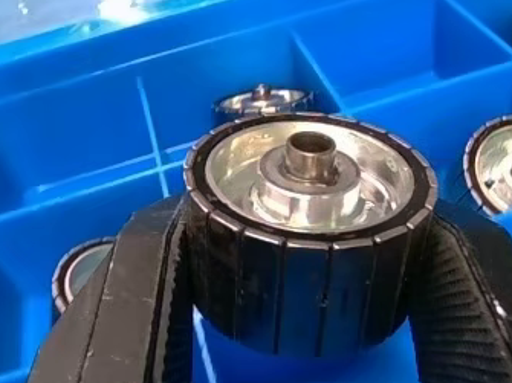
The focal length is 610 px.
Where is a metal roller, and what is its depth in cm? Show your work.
Location: (307, 211)
Edges: (188, 239), (426, 230)
Span in pixels = sqrt((426 - 188)**2 + (239 - 230)**2) = 238 px
True span ~ 3.2 cm
Distance from the camera = focal length * true span / span in pixels = 610 * 3.2 / 238 = 8.2 cm
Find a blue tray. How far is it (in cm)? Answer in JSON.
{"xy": [29, 145], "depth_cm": 20.1}
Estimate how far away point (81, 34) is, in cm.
19.0
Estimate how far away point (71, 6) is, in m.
0.342
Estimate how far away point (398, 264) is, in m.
0.080
